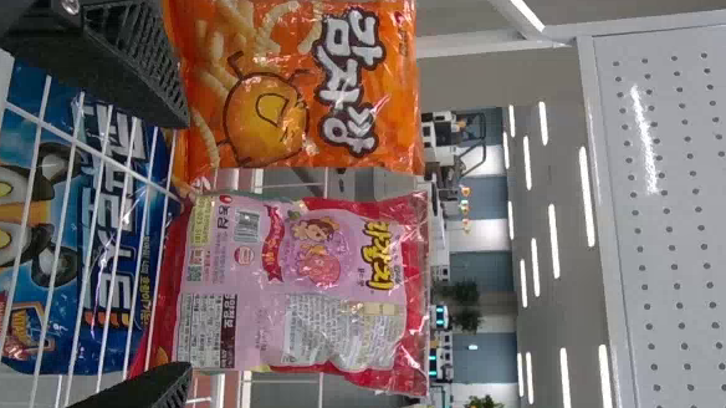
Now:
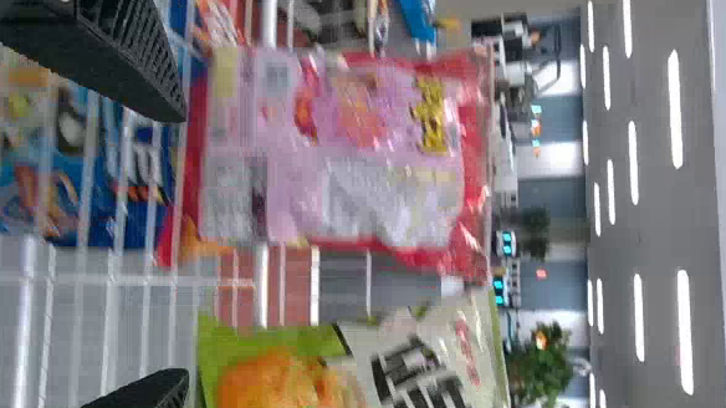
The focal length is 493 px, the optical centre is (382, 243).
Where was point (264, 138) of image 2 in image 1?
[234, 279]
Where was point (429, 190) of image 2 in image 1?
[377, 322]
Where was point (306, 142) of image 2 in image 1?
[271, 282]
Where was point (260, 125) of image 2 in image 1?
[231, 266]
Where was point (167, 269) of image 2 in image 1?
hidden
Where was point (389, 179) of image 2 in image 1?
[343, 313]
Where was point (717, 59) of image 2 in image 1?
[603, 216]
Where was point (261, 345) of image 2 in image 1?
out of view
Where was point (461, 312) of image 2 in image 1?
out of view
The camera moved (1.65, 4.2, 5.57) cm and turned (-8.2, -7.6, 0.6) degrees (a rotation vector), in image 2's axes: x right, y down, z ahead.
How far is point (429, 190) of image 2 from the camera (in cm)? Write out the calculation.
Match in image 1: (377, 322)
Lens distortion: small
With the camera's turn undone = (377, 322) rotated by (8.2, 7.6, -0.6) degrees = (443, 251)
Disparity in y = 251 - 190 = 61 px
Pixels from centre = 251 - 243 = 8 px
Depth = (focal length * move down - pixels from centre * move ahead) / disparity = (493 * 4.2 - 8 * 5.57) / 61 = (2070.6 - 44.56) / 61 = 2026.04 / 61 = 33.2 cm
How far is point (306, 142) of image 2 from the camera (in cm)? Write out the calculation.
Match in image 1: (271, 282)
Lens distortion: small
With the camera's turn undone = (271, 282) rotated by (8.2, 7.6, -0.6) degrees = (338, 212)
Disparity in y = 212 - 142 = 70 px
Pixels from centre = 212 - 243 = -31 px
Depth = (focal length * move down - pixels from centre * move ahead) / disparity = (493 * 4.2 - (-31) * 5.57) / 70 = (2070.6 - (-172.67)) / 70 = 2243.27 / 70 = 32.0 cm
